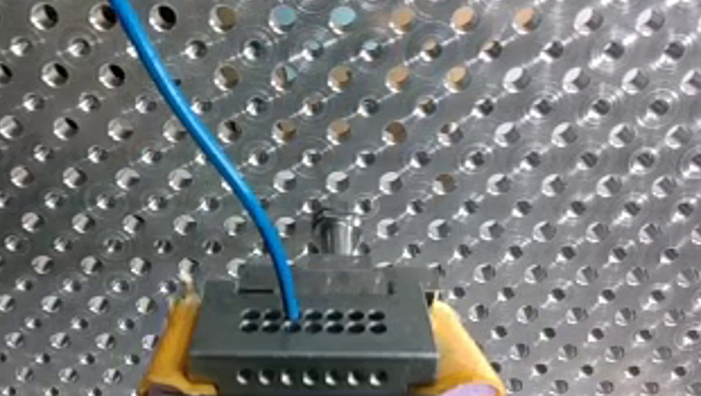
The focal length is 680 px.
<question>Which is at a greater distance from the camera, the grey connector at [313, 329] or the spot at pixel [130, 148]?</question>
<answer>The spot at pixel [130, 148]</answer>
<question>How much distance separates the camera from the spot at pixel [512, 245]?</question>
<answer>About 0.276 metres</answer>
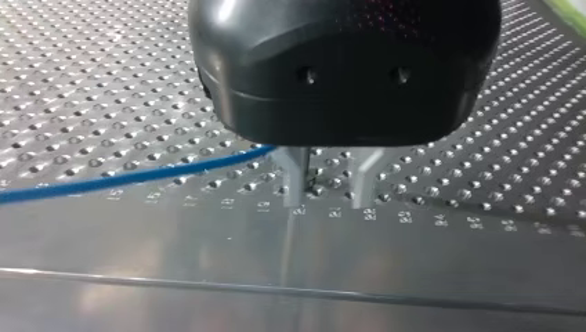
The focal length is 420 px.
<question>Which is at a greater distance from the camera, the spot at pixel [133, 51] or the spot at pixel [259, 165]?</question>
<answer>The spot at pixel [133, 51]</answer>
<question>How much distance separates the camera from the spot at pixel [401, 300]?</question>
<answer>About 0.193 metres</answer>
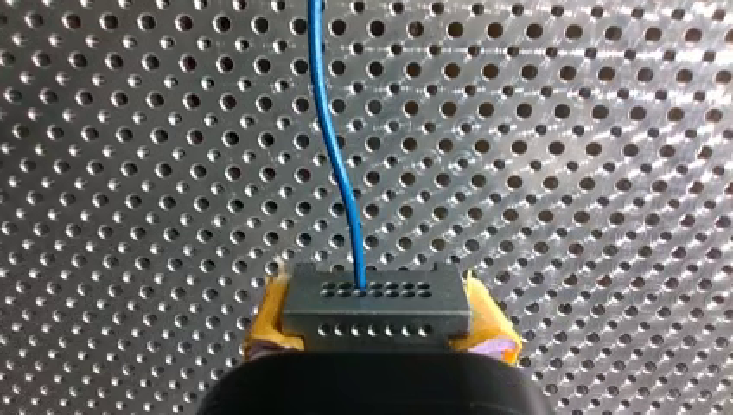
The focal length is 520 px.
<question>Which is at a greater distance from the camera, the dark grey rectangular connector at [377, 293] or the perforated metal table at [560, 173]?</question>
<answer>The perforated metal table</answer>
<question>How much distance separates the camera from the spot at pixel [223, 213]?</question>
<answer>About 0.308 metres</answer>
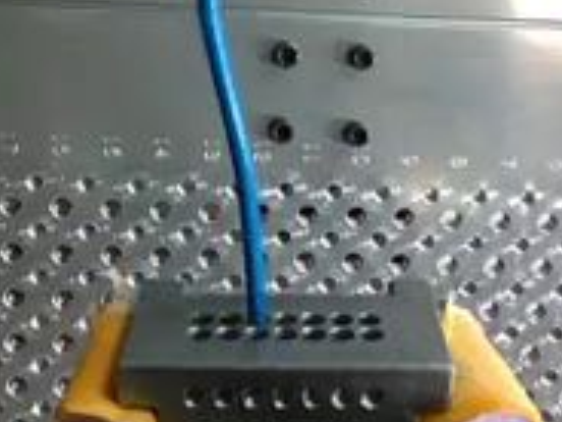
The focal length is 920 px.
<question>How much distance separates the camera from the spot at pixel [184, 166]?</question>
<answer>About 0.367 metres</answer>
